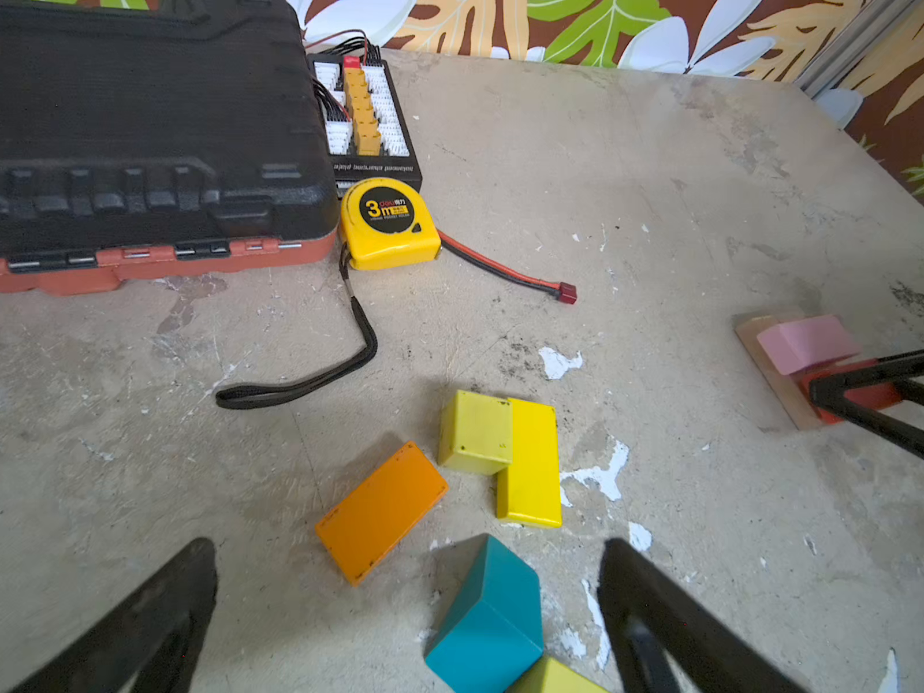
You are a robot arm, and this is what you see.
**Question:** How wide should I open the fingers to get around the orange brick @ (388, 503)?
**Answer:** 29 mm

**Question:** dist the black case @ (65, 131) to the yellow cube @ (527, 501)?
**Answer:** 273 mm

